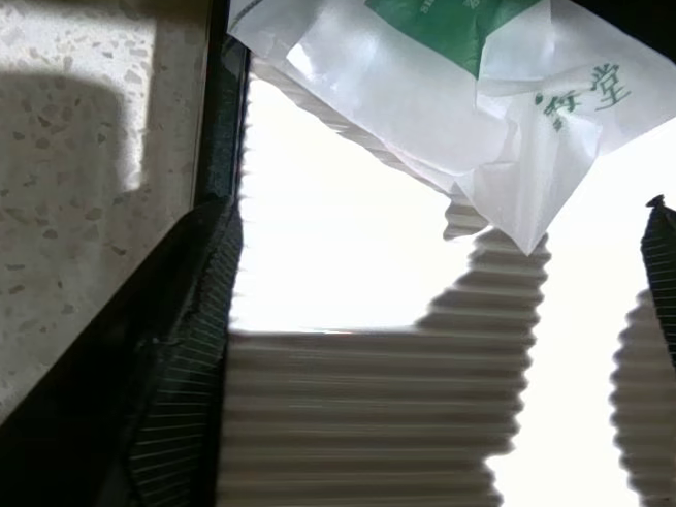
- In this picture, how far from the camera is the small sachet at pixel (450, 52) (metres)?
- Its depth is about 0.149 metres.
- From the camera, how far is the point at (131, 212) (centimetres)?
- About 21.6 centimetres from the camera.
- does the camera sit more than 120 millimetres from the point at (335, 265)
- yes
